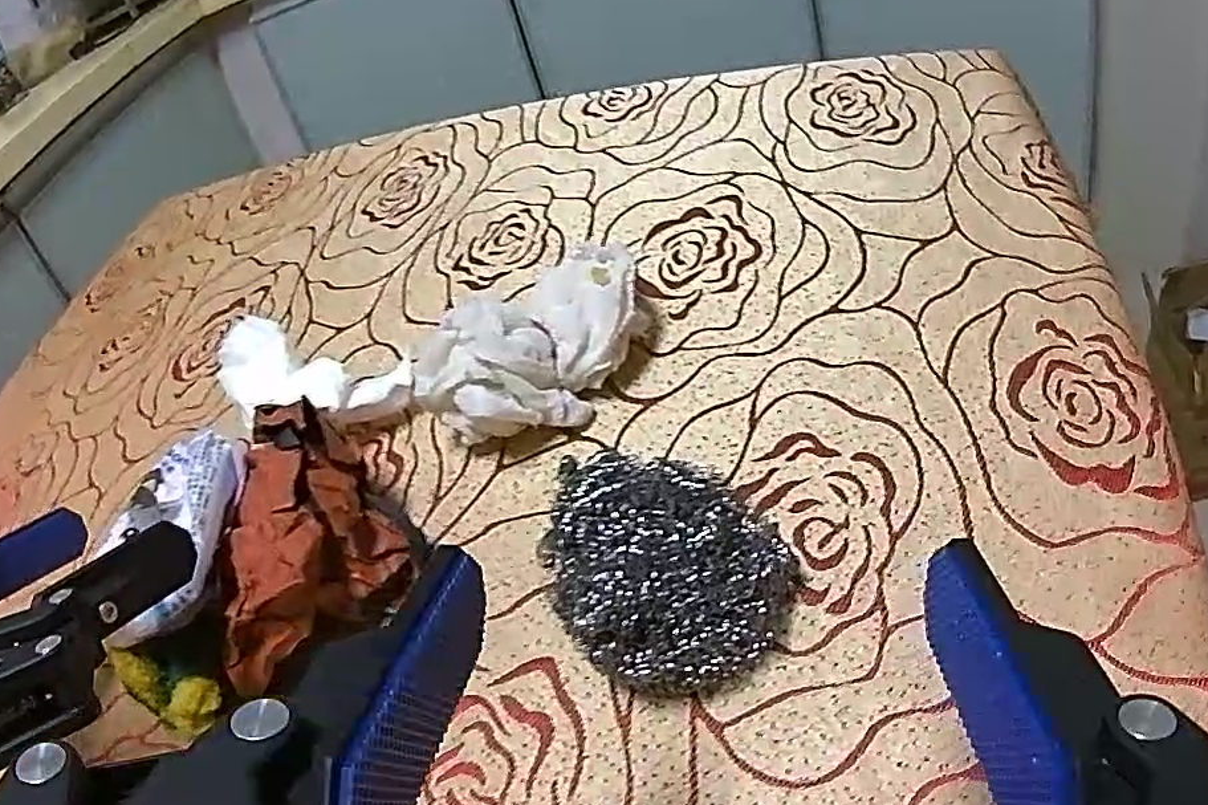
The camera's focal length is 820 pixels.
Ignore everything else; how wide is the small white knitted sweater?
no small white knitted sweater in view
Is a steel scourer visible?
yes
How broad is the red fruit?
not visible
